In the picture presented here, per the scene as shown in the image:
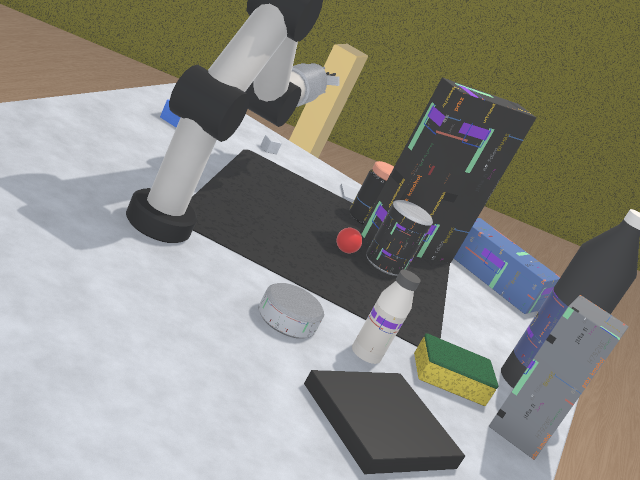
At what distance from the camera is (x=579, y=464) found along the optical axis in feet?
9.687

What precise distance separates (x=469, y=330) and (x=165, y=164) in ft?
1.858

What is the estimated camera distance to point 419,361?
1.239m

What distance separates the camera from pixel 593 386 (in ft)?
11.680

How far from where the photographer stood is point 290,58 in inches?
52.09

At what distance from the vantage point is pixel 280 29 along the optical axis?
1.205 m

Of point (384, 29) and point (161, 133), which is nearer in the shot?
point (161, 133)

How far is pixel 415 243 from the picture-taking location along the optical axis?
4.785 feet

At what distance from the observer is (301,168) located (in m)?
1.748

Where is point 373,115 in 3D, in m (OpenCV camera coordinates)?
(0.290, -0.675, 4.788)

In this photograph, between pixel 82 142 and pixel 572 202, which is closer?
pixel 82 142

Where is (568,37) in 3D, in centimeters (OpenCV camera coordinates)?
(131.4, -107.1, 467.4)

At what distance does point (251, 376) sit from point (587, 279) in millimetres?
511

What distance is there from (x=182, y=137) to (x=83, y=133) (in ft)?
1.044

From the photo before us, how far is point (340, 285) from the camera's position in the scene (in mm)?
1360

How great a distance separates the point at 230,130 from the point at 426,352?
40.8 centimetres

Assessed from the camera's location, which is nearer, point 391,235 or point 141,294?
point 141,294
